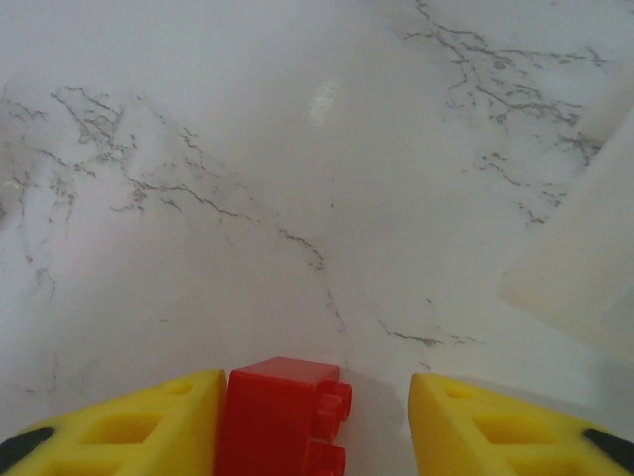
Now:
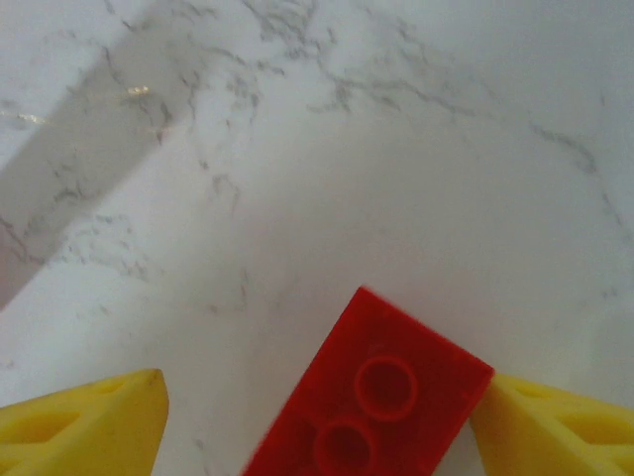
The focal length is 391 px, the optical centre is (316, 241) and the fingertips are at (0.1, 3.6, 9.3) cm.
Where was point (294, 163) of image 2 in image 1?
[99, 258]
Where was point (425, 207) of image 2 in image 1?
[195, 301]
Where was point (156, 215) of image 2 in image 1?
out of view
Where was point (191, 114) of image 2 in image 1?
[21, 211]
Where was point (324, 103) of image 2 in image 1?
[124, 204]
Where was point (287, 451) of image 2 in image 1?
out of view
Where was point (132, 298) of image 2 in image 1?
out of view
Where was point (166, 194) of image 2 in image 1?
out of view
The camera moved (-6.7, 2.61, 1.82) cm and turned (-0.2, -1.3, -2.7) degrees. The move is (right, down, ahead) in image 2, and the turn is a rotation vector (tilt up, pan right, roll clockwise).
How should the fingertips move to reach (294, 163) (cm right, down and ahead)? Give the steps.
In image 1: (99, 258)
Lens distortion: small
Corrected for the turn = (99, 258) rotated by (0.2, 1.3, 2.7) degrees = (110, 247)
Shift in x = 110 - 294 = -184 px
Pixels from centre = 110 - 316 = -206 px
Depth = (focal length * move right - pixels from centre * move ahead) / shift = (391 * (-6.7) - (-206) * 1.82) / (-184) = (-2619.7 - (-374.92)) / (-184) = -2244.78 / (-184) = 12.2 cm
Right of the camera = (x - centre x) * depth / focal length = (294 - 316) * 12.2 / 391 = -0.7 cm
Down from the camera = (y - centre y) * depth / focal length = (163 - 241) * 12.2 / 391 = -2.4 cm
From the fingertips = (right, down, depth) - fingertips = (-0.7, -2.4, 12.2) - (0.1, 3.6, 9.3) = (-0.8, -6.0, 2.9) cm
If I closed now, would that point be between the fingertips? no
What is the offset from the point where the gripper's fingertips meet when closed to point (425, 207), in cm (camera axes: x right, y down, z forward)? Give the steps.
In image 1: (195, 301)
Lens distortion: small
Corrected for the turn = (195, 301) rotated by (0.2, 1.3, 2.7) degrees = (202, 294)
Shift in x = 202 - 425 = -223 px
Pixels from centre = 202 - 316 = -114 px
Depth = (focal length * move right - pixels from centre * move ahead) / shift = (391 * (-6.7) - (-114) * 1.82) / (-223) = (-2619.7 - (-207.48)) / (-223) = -2412.22 / (-223) = 10.8 cm
Right of the camera = (x - centre x) * depth / focal length = (425 - 316) * 10.8 / 391 = 3.0 cm
Down from the camera = (y - centre y) * depth / focal length = (207 - 241) * 10.8 / 391 = -0.9 cm
From the fingertips = (right, down, depth) - fingertips = (3.0, -0.9, 10.8) - (0.1, 3.6, 9.3) = (2.9, -4.5, 1.5) cm
If I closed now, would that point be between the fingertips? no
